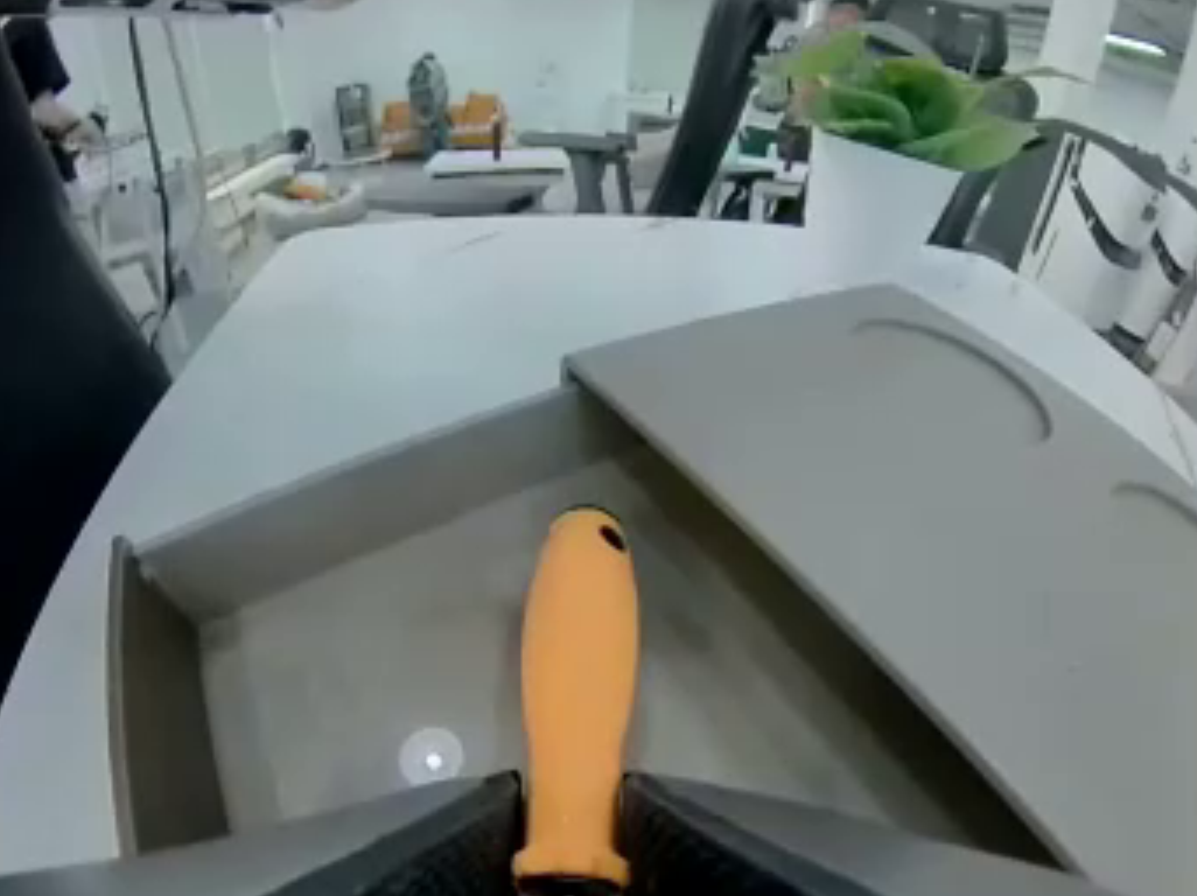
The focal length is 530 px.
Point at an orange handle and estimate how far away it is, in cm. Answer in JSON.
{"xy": [582, 614], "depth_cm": 11.7}
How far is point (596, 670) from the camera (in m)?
0.11
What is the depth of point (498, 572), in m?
0.16
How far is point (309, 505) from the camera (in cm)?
13.5
